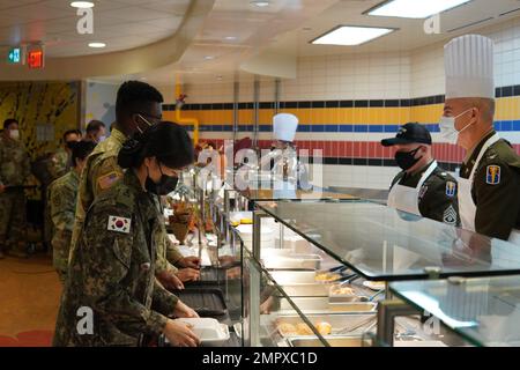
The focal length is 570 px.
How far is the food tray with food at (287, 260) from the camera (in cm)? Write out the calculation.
Endpoints: (261, 258), (321, 260)
Physical span ~ 28.8 cm
Apparent span = sqrt((321 - 261)**2 + (260 - 258)**2) = 60 px
Depth = focal length * physical span / apparent span = 570 * 28.8 / 60 = 273.6 cm
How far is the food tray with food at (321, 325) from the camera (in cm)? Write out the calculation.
Endpoints: (276, 327), (375, 322)
Physical span ~ 35.7 cm
Apparent span = sqrt((375 - 276)**2 + (327 - 322)**2) = 99 px
Depth = focal length * physical span / apparent span = 570 * 35.7 / 99 = 205.5 cm
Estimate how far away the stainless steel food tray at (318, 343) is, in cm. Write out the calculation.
Endpoints: (288, 341), (362, 341)
Physical span ~ 21.9 cm
Apparent span = 362 - 288 = 74 px
Depth = focal length * physical span / apparent span = 570 * 21.9 / 74 = 168.7 cm
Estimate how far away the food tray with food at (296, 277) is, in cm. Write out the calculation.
Endpoints: (272, 278), (315, 278)
Physical span ~ 19.1 cm
Apparent span = 315 - 272 = 43 px
Depth = focal length * physical span / apparent span = 570 * 19.1 / 43 = 253.2 cm
